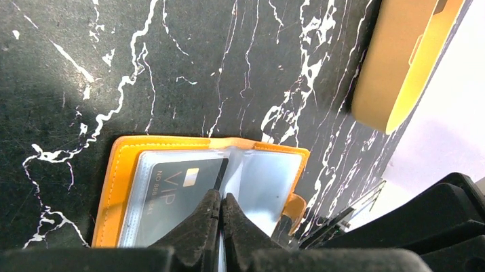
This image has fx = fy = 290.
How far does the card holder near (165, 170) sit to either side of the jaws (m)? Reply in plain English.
The lateral offset of the card holder near (165, 170) from the gripper fingertips is 0.028m to the left.
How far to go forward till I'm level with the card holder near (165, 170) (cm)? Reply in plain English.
The approach-axis offset between the TCP and the card holder near (165, 170) is 0.8cm.
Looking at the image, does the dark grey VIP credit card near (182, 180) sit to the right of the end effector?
nope
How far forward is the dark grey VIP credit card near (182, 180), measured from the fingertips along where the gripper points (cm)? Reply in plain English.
The fingertips would draw even with the dark grey VIP credit card near (182, 180) after a forward move of 1.2cm.
